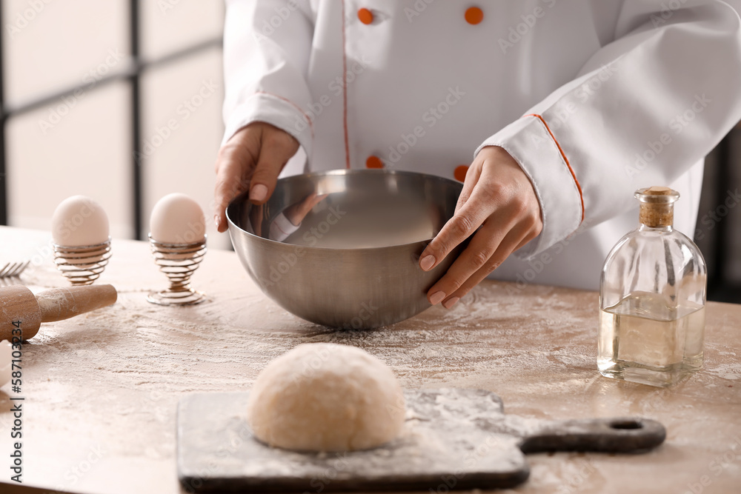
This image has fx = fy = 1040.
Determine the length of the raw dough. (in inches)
Estimated 3.5 inches.
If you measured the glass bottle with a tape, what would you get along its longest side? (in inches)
Approximately 5.1 inches.
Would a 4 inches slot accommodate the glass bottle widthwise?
yep
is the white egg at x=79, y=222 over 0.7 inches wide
yep
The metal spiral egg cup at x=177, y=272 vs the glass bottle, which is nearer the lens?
Pretty sure it's the glass bottle.
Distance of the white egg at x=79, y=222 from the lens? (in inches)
Depth: 32.7 inches.
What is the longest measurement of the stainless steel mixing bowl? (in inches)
Best guess, 6.9 inches.
